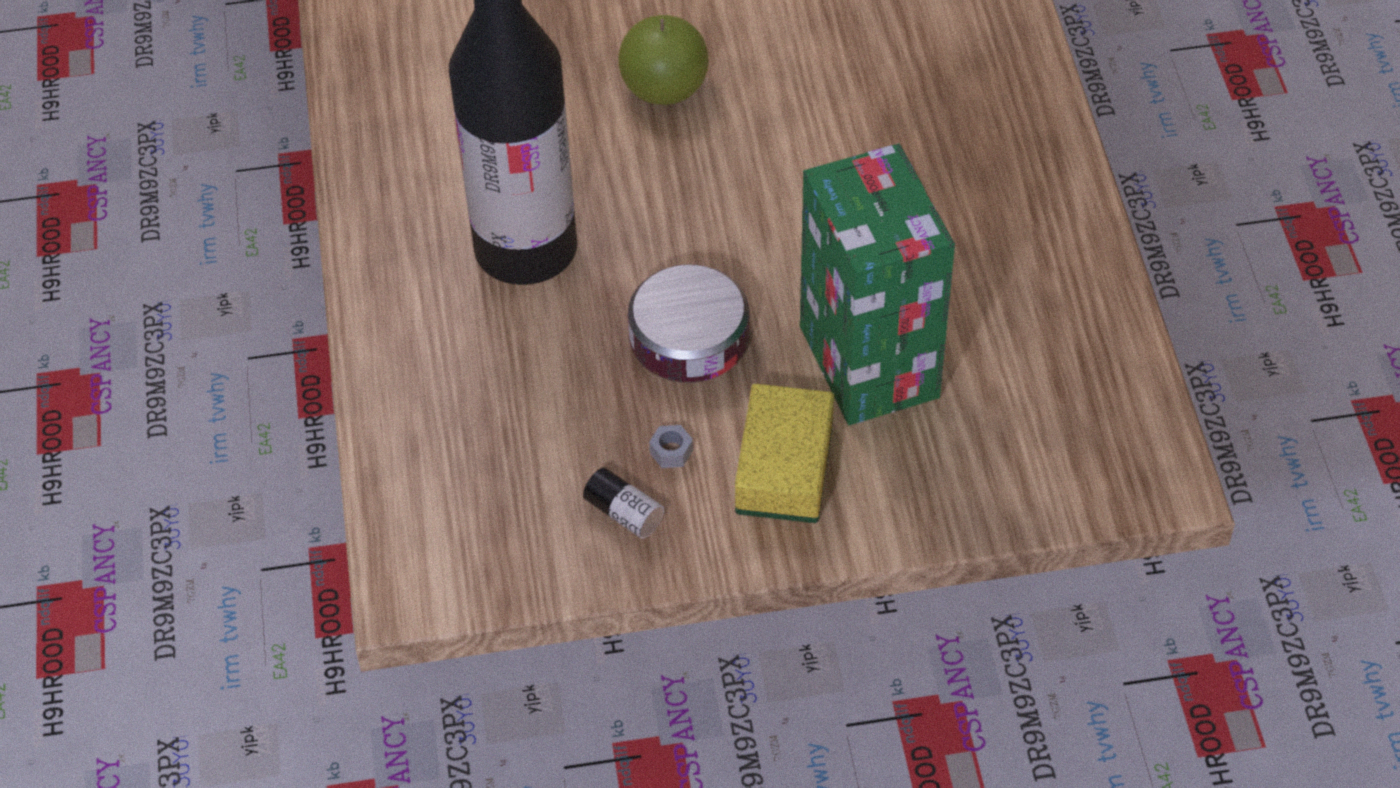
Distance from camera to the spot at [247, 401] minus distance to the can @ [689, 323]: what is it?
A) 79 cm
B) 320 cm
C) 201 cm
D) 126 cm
A
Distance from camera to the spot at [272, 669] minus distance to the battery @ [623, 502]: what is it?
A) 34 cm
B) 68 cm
B
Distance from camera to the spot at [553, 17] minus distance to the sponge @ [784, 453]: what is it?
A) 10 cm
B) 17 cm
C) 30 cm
C
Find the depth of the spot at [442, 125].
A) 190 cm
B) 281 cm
A
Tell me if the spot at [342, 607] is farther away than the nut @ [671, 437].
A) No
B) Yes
B
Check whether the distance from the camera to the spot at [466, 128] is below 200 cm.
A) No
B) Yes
B
